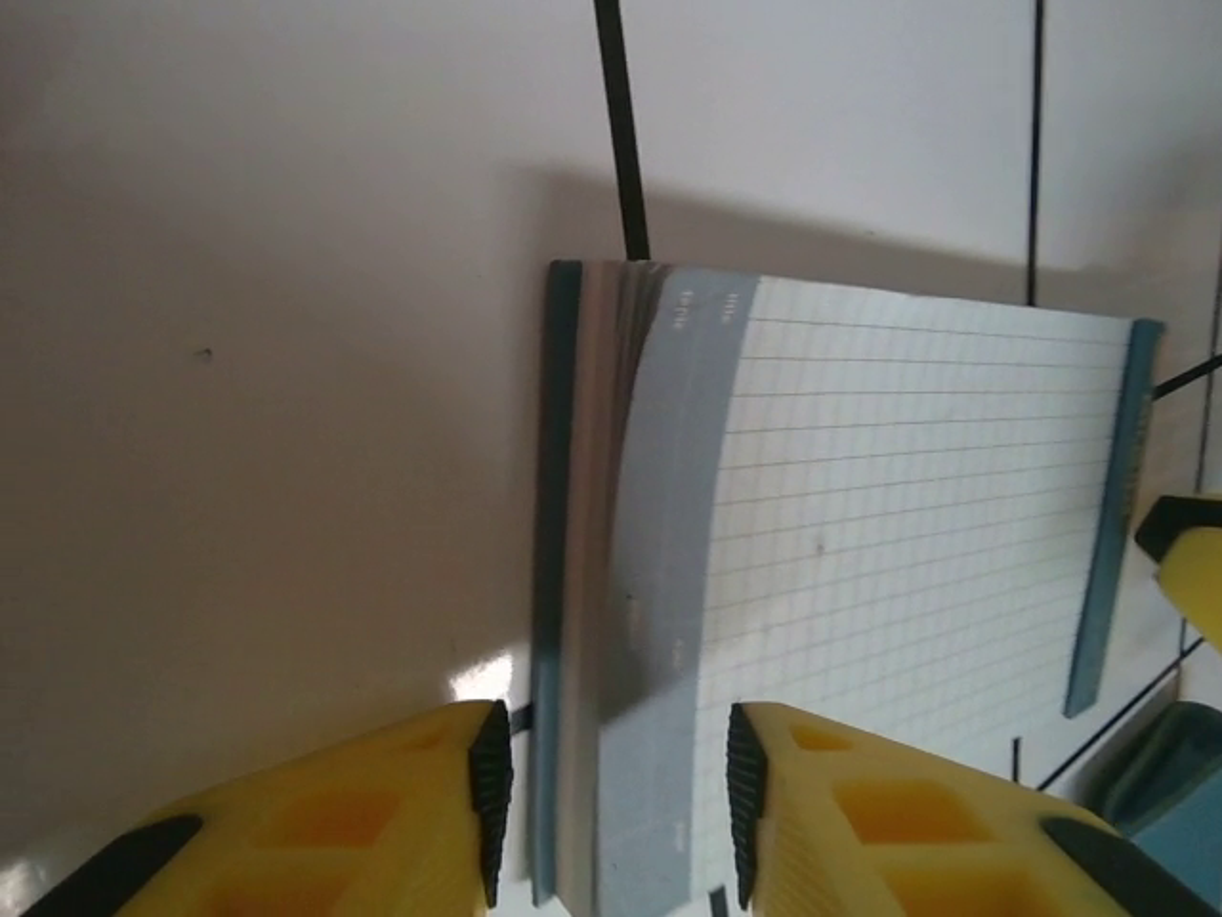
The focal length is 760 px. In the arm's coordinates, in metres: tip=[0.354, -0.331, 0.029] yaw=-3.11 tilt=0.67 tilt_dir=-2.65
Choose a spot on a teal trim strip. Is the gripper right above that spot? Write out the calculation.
Teal trim strip: at (1142, 339)
Where the gripper would land: (598, 722)
Offset right in the image ≈ 0.138 m
Offset up in the image ≈ 0.047 m
Image right, in the arm's axes = (cos(yaw), sin(yaw)) = (cos(-3.11), sin(-3.11)) = (-1.000, -0.032)
Image up, in the arm's axes = (-sin(yaw), cos(yaw)) = (0.032, -1.000)
Move = offset right × image right + offset up × image up = 0.138 × (-1.000, -0.032) + 0.047 × (0.032, -1.000) = (-0.136, -0.051) m
New position = tip + move = (0.354, -0.331) + (-0.136, -0.051) = (0.218, -0.382) m
Length of the move = √((-0.136)² + (-0.051)²) = 0.145 m
Lined up (within 0.02 m)? 0.145 ≥ 0.02, so no
